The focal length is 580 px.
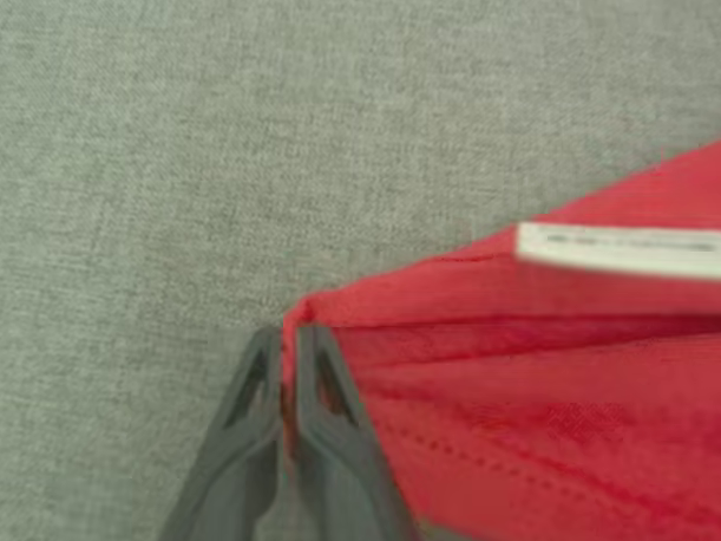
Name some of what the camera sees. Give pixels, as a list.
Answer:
- white label [644, 253]

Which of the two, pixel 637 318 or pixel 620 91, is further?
pixel 620 91

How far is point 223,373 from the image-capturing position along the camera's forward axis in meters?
0.098

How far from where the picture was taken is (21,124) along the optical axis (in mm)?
115

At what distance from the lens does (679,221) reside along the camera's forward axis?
11.3 cm

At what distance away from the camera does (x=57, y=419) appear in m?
0.094

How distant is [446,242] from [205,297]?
4.5cm

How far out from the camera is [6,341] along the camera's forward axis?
3.85 inches

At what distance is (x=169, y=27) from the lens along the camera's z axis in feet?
0.415

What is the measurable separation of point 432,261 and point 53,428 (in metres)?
0.073

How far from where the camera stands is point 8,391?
3.74 inches

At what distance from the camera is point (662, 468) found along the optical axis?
0.096 m

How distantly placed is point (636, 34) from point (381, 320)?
87 millimetres

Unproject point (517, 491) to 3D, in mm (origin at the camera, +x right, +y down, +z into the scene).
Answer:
(24, 35, 94)

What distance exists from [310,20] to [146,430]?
0.093 metres

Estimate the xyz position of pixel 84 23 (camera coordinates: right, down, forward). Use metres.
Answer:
(-0.063, -0.057, 0.126)

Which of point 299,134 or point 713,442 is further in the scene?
point 299,134
